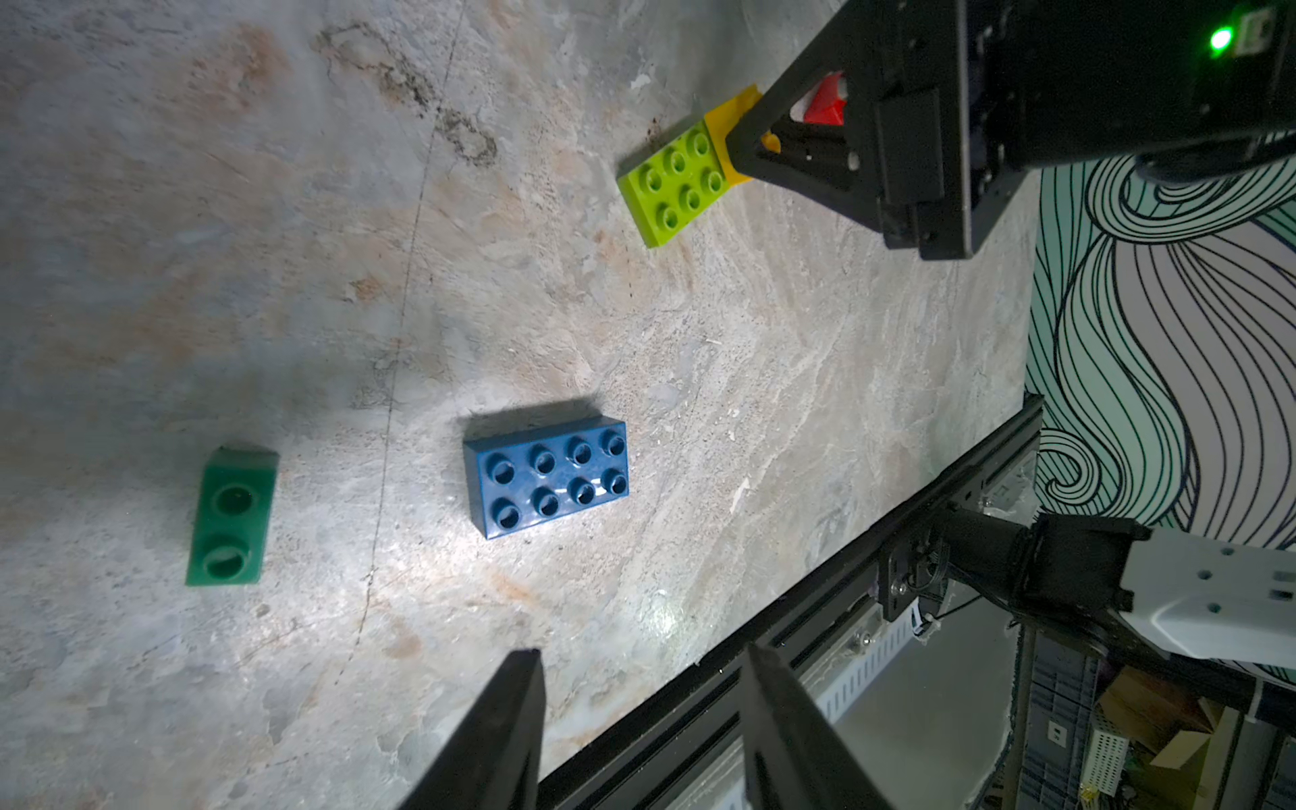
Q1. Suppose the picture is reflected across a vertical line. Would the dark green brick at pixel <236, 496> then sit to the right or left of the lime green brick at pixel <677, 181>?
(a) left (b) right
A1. b

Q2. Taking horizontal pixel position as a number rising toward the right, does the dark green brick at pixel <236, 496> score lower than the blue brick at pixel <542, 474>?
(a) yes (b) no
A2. a

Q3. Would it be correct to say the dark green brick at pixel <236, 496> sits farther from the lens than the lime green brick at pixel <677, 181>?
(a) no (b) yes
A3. a

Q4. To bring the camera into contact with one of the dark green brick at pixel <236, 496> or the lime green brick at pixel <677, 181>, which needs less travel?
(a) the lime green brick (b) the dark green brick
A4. b

